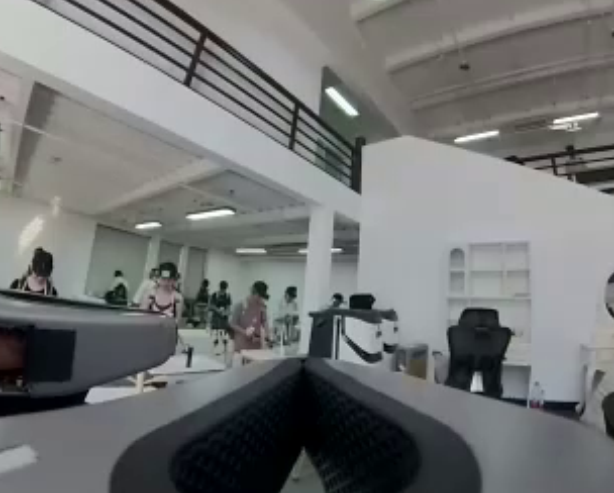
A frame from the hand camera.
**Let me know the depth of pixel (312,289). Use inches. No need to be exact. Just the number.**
151

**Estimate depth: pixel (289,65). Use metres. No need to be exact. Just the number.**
3.91

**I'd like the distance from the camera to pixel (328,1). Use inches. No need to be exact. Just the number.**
167

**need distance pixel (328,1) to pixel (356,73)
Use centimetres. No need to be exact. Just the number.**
139

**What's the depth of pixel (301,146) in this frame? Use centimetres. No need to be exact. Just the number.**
391

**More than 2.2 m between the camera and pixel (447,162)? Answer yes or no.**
yes

